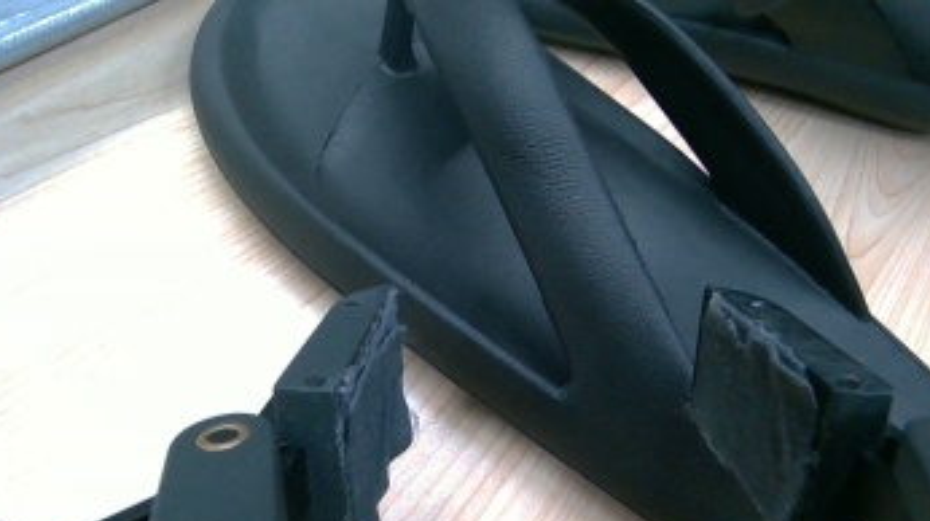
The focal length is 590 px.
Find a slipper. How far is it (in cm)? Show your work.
Pixel: (455, 178)
Edge pixels: (480, 398), (730, 81)
Size in the image = √((730 - 480)² + (398 - 81)²) = 404 px
Real size ≈ 11.2 cm
Depth = focal length × real size / size in the image = 590 × 11.2 / 404 = 16.4 cm
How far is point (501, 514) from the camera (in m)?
0.151
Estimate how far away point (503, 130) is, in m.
0.133
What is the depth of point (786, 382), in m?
0.075
